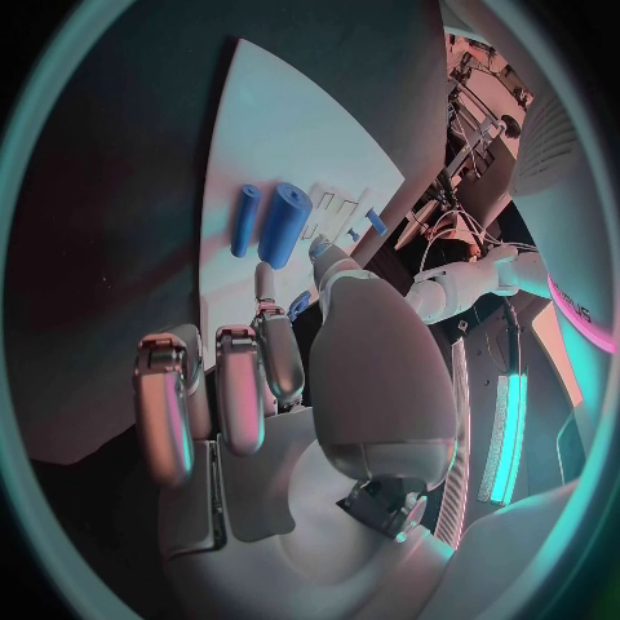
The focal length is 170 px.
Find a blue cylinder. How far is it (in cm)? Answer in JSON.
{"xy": [289, 209], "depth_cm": 11.9}
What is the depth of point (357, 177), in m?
0.190
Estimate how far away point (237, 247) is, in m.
0.130
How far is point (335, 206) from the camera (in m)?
0.182
